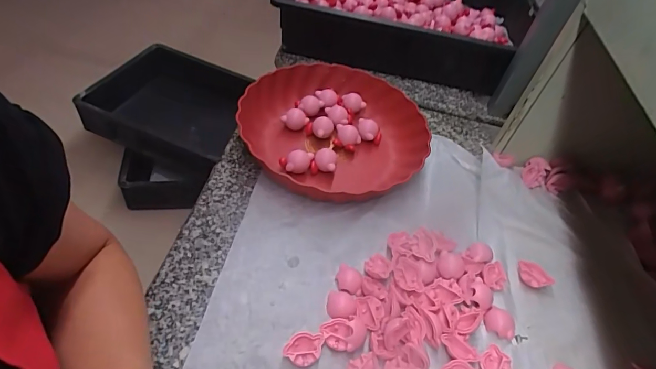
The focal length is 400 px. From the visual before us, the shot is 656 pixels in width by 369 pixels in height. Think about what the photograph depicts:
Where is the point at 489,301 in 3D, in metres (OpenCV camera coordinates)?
(0.168, 0.122, 0.418)

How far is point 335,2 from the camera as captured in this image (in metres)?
0.726

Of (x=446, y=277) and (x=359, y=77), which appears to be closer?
(x=446, y=277)

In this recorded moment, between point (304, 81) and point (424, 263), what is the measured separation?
33.1 centimetres

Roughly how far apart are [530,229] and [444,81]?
322mm

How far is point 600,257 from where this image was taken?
0.466 m

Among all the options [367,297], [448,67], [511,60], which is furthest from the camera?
[448,67]

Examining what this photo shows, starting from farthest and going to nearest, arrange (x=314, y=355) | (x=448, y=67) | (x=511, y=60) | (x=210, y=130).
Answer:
(x=210, y=130) > (x=448, y=67) > (x=511, y=60) > (x=314, y=355)

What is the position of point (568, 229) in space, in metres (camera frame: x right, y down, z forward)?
(0.292, 0.055, 0.490)

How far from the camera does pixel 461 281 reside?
42.1 centimetres

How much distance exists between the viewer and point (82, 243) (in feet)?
0.980

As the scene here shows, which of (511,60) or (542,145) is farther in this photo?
(511,60)

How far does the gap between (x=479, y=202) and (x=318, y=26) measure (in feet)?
1.298

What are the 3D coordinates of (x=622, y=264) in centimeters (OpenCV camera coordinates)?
(33.8, 9.2, 46.2)

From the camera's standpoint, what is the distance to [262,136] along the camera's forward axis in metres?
0.523

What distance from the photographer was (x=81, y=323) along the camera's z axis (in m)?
0.266

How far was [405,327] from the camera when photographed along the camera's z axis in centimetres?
36.1

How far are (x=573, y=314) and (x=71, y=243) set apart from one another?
458 millimetres

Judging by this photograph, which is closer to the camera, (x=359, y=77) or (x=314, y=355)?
(x=314, y=355)

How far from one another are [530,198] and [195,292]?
16.30 inches

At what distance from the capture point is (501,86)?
2.065 ft

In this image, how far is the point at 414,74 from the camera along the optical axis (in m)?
0.699

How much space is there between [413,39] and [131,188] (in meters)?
0.993
